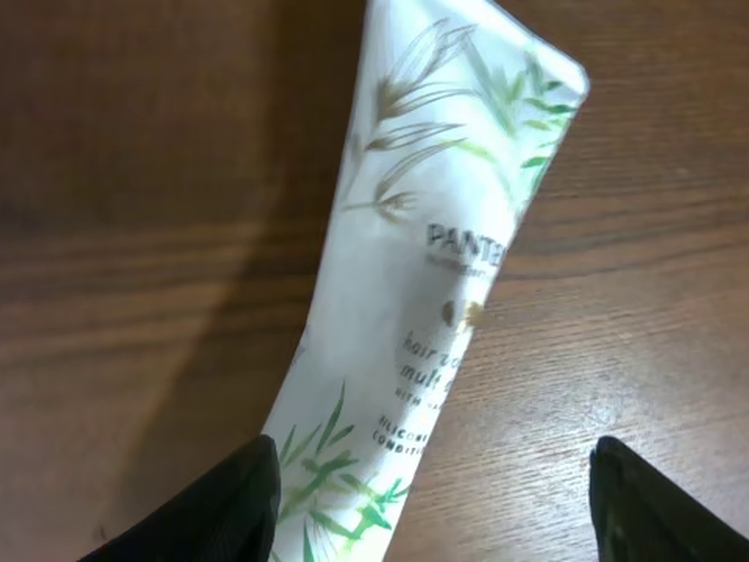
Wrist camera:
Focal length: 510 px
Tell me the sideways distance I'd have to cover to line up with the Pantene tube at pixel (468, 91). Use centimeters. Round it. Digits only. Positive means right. 1
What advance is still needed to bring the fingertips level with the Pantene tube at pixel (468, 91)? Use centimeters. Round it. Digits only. 8
